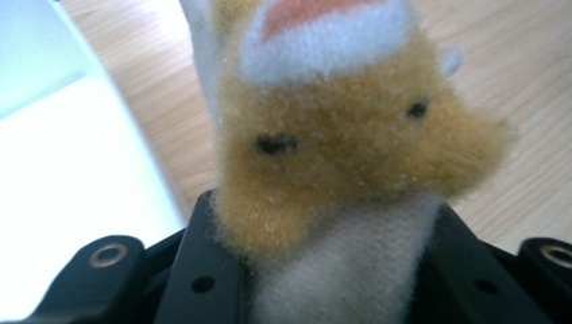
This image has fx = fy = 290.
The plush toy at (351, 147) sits 5.6 cm from the camera.
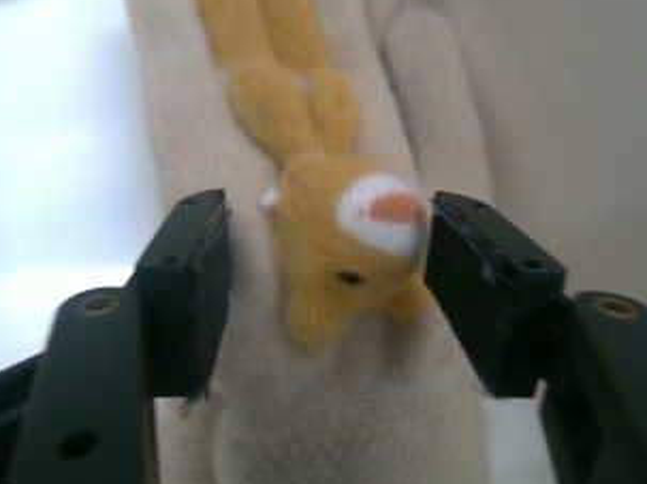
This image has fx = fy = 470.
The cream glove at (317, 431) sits 9.0 cm from the camera.
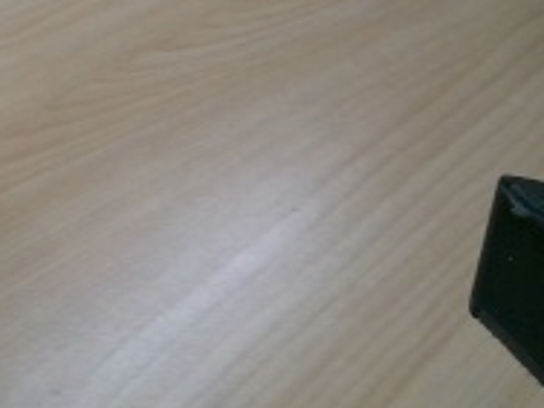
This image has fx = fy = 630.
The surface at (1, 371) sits 19.7 cm from the camera.
